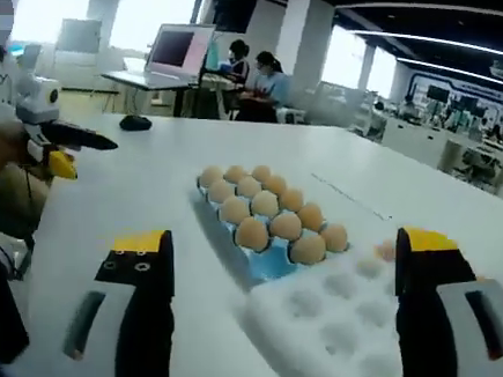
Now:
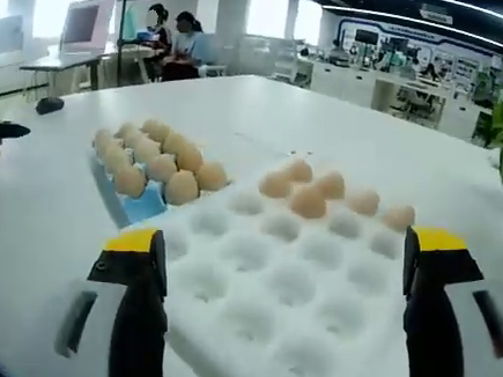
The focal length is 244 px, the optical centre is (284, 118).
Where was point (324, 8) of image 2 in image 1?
[398, 60]
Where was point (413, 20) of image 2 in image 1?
[482, 77]
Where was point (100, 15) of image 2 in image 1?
[193, 43]
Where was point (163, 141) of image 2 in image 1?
[280, 195]
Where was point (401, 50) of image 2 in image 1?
[470, 109]
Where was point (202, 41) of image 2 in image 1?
[282, 82]
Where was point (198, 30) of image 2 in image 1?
[278, 70]
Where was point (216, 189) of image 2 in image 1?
[338, 250]
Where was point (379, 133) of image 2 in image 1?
[458, 201]
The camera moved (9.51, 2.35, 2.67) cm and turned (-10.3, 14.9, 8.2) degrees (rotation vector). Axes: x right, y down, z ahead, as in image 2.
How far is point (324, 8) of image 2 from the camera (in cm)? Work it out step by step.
Match in image 1: (398, 60)
Lens distortion: too large to triangulate
Depth by eye ≈ 601.6 cm
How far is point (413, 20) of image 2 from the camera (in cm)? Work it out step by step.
Match in image 1: (482, 77)
Lens distortion: too large to triangulate
Depth by eye ≈ 533.3 cm
